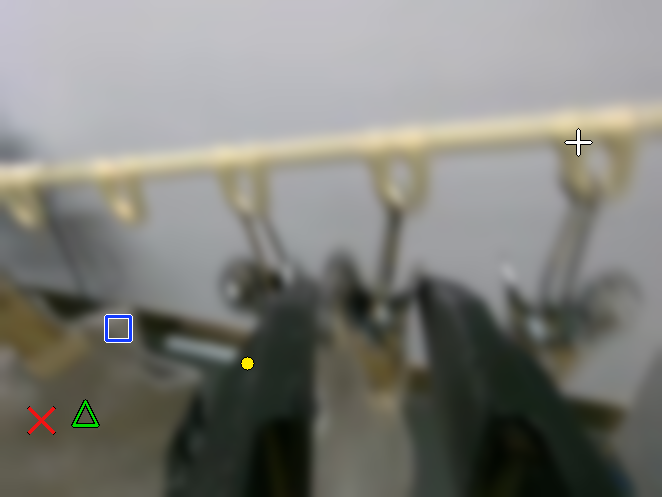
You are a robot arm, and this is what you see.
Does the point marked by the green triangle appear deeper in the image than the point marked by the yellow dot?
yes
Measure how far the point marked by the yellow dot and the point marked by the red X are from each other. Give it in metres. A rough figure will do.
0.17 meters
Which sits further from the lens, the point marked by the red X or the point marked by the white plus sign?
the point marked by the red X
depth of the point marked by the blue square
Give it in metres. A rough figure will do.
0.19 meters
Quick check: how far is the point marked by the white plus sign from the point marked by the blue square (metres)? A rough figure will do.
0.20 meters
